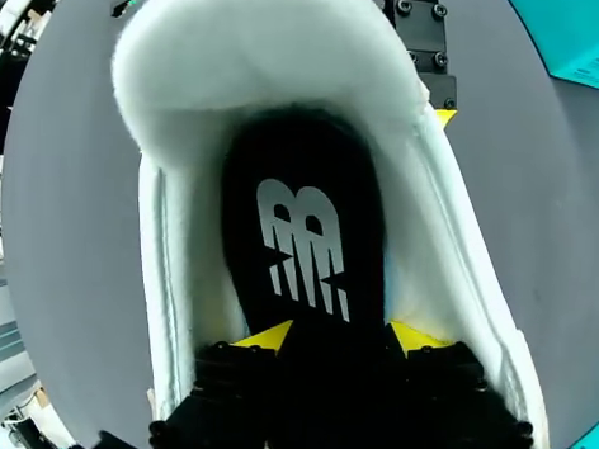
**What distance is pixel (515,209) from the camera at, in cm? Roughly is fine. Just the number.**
12

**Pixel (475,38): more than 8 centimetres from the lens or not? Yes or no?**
yes

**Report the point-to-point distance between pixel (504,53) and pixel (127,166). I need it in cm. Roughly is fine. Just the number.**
27

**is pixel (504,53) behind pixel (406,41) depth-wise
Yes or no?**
yes

